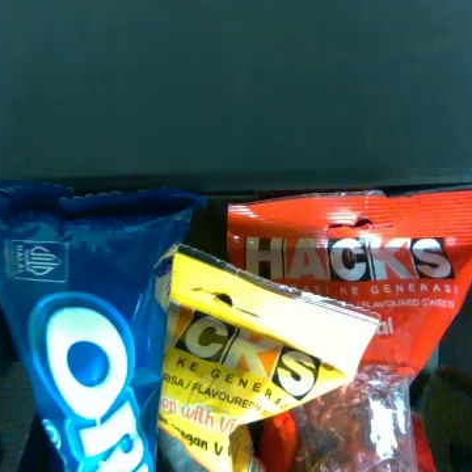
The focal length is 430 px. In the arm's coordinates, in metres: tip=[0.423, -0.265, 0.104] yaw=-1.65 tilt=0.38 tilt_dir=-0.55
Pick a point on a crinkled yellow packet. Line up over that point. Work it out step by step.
Crinkled yellow packet: at (266, 341)
Where the gripper would land: (189, 305)
Gap right in the picture ≈ 0.027 m
Gap up in the picture ≈ -0.011 m
Picture right, in the arm's axes = (cos(yaw), sin(yaw)) = (cos(-1.65), sin(-1.65)) = (-0.079, -0.997)
Picture up, in the arm's axes = (-sin(yaw), cos(yaw)) = (0.997, -0.079)
Move = gap right × picture right + gap up × picture up = 0.027 × (-0.079, -0.997) + (-0.011) × (0.997, -0.079) = (-0.013, -0.026) m
New position = tip + move = (0.423, -0.265) + (-0.013, -0.026) = (0.410, -0.291) m
Distance to move = √((-0.013)² + (-0.026)²) = 0.029 m
Lined up to begin with (within 0.02 m)? 0.029 ≥ 0.02, so no
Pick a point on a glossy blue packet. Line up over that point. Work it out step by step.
Glossy blue packet: at (78, 261)
Where the gripper would land: (189, 305)
Gap right in the picture ≈ -0.032 m
Gap up in the picture ≈ 0.027 m
Picture right, in the arm's axes = (cos(yaw), sin(yaw)) = (cos(-1.65), sin(-1.65)) = (-0.079, -0.997)
Picture up, in the arm's axes = (-sin(yaw), cos(yaw)) = (0.997, -0.079)
Move = gap right × picture right + gap up × picture up = -0.032 × (-0.079, -0.997) + 0.027 × (0.997, -0.079) = (0.029, 0.030) m
New position = tip + move = (0.423, -0.265) + (0.029, 0.030) = (0.452, -0.235) m
Distance to move = √(0.029² + 0.030²) = 0.042 m
Lined up to begin with (within 0.02 m)? 0.042 ≥ 0.02, so no
